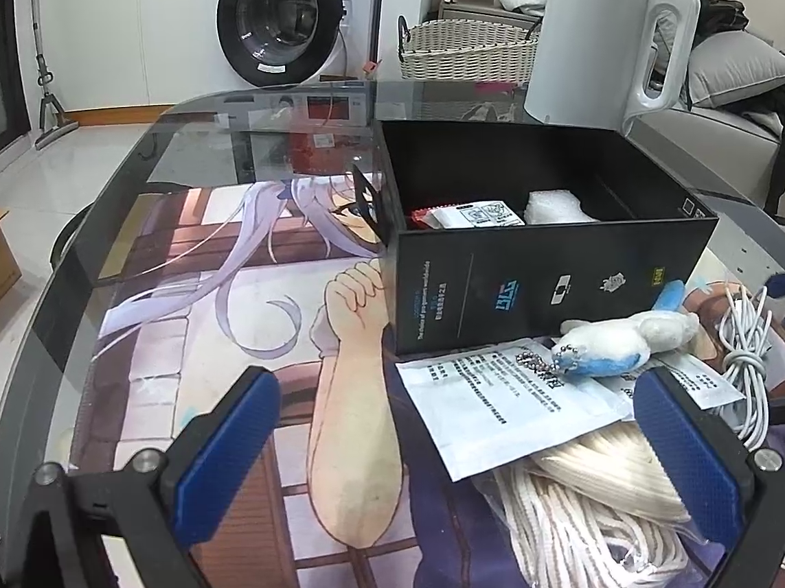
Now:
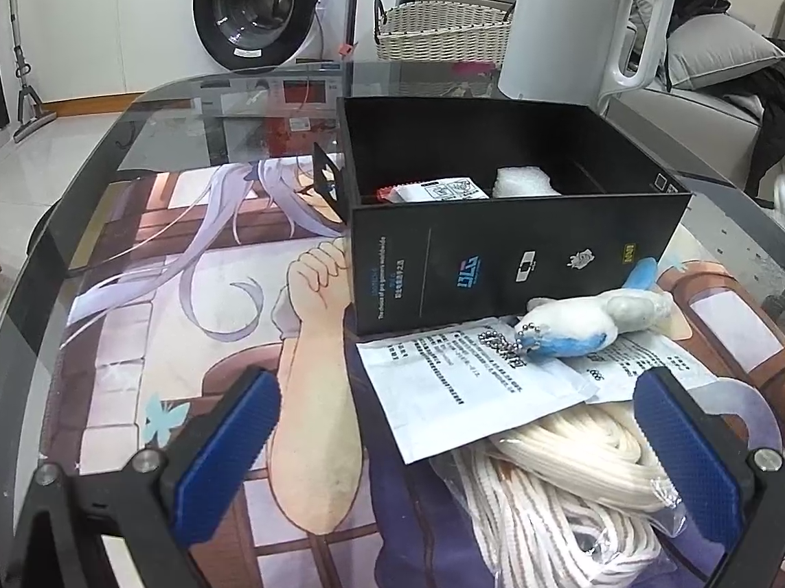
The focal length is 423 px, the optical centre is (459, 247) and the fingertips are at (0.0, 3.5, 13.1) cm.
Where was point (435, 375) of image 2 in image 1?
[476, 395]
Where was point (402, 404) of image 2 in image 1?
[444, 423]
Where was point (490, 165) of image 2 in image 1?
[521, 188]
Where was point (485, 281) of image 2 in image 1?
[521, 304]
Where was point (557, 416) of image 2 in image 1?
[595, 434]
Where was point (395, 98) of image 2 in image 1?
[430, 122]
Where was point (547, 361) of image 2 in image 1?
[583, 381]
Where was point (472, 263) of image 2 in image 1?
[511, 287]
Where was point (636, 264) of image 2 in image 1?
[665, 286]
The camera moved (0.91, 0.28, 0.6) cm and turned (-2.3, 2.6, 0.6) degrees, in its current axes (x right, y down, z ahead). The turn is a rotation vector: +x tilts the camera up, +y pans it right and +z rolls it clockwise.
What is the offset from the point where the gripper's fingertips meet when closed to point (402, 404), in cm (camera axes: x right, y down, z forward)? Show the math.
Same point in image 1: (444, 423)
Lens distortion: too large to triangulate
Depth by eye ≈ 14.3 cm
Right of the camera ≈ -2.0 cm
Down from the camera ≈ 5.6 cm
From the fingertips = (right, down, depth) - fingertips = (-2.0, 5.6, 14.3) - (0.0, 3.5, 13.1) = (-2.0, 2.1, 1.2) cm
Between the fingers? no
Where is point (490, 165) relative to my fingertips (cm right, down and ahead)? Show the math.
Same point in image 1: (521, 188)
Lens distortion: too large to triangulate
Depth by eye ≈ 29.4 cm
Right of the camera = (x - centre x) × depth / focal length = (490 - 459) × 29.4 / 423 = 2.2 cm
Down from the camera = (y - centre y) × depth / focal length = (165 - 247) × 29.4 / 423 = -5.7 cm
From the fingertips = (right, down, depth) - fingertips = (2.2, -5.7, 29.4) - (0.0, 3.5, 13.1) = (2.2, -9.2, 16.3) cm
Between the fingers? no
